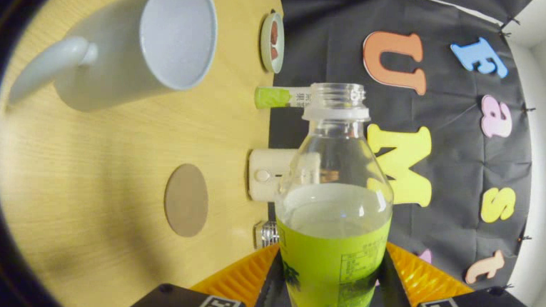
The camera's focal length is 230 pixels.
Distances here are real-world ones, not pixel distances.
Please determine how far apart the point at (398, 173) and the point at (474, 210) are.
My estimate is 46.4 cm.
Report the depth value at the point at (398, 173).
The camera is 76.2 cm from the point at (398, 173).
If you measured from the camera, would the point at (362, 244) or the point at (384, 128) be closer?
The point at (362, 244) sits closer.
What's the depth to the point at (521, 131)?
64.6 cm.
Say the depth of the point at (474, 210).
I'd say 69.4 cm.
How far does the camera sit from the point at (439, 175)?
Close to 73.5 cm.
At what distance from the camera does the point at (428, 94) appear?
74.8 cm, roughly.
